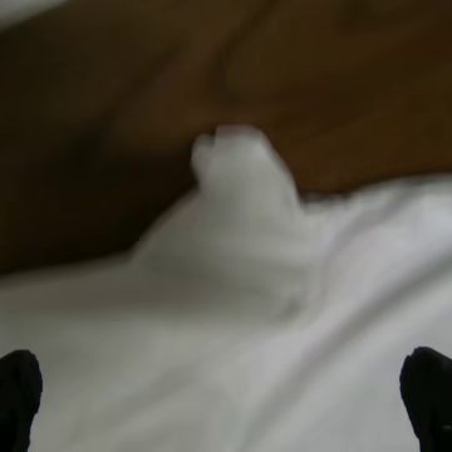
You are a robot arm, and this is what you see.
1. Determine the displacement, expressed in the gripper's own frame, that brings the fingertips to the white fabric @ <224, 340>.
right by 0.1 cm, down by 7.1 cm and forward by 9.0 cm
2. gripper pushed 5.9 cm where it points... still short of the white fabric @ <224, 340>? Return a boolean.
true
